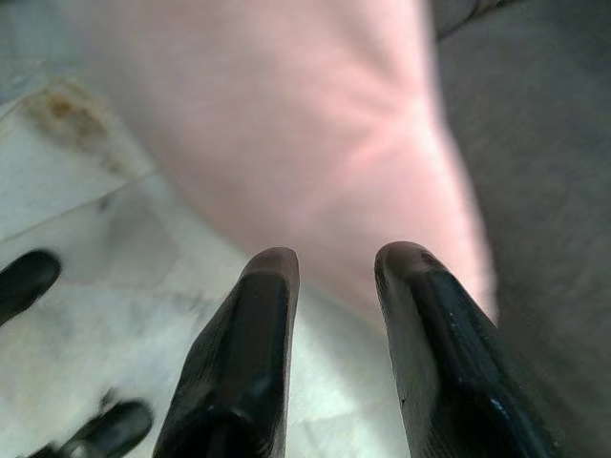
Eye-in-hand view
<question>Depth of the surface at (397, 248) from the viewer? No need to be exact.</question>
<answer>9 cm</answer>
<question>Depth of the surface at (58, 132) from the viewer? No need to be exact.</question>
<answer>70 cm</answer>
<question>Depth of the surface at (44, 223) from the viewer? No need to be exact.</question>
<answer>64 cm</answer>
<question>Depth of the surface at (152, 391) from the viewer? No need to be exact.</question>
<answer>60 cm</answer>
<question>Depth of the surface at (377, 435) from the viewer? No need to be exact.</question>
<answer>67 cm</answer>
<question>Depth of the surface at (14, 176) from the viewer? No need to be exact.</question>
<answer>65 cm</answer>
